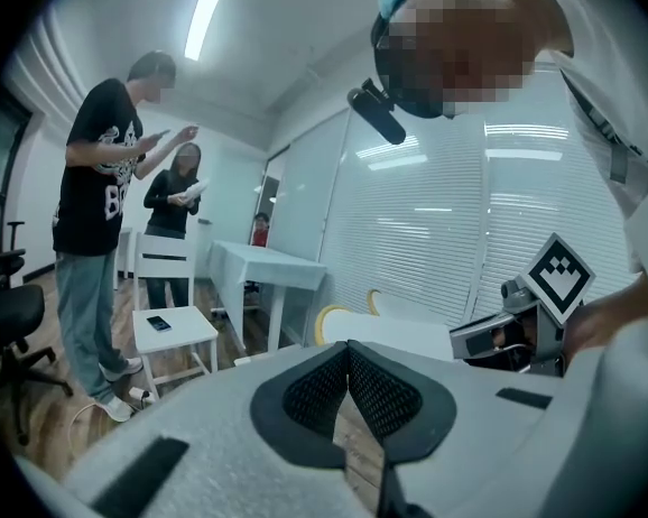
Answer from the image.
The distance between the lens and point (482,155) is 547mm.
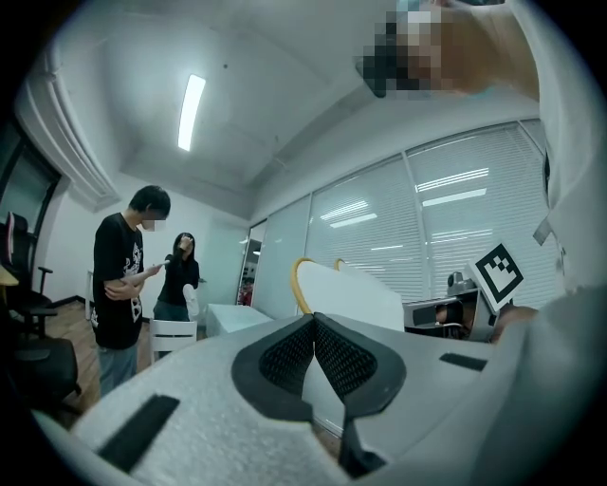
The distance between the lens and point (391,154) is 1005mm.
